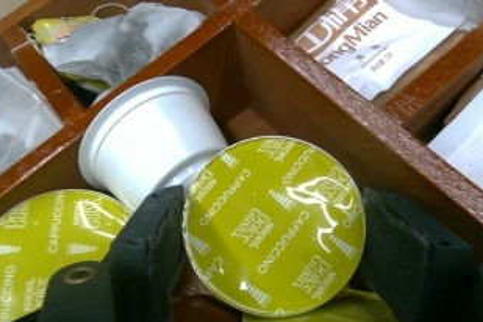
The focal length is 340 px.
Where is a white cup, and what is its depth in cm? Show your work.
Position in the image: (153, 138)
Edges: (80, 169), (211, 117)
Size in the image = √((211 − 80)² + (169 − 117)²) = 141 px
Real size ≈ 4.6 cm
Distance = focal length × real size / size in the image = 340 × 4.6 / 141 = 11.1 cm
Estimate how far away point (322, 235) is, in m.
0.082
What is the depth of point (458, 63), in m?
0.097
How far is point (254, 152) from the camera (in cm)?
8.8
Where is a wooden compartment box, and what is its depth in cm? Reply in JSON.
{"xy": [275, 94], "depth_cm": 12.4}
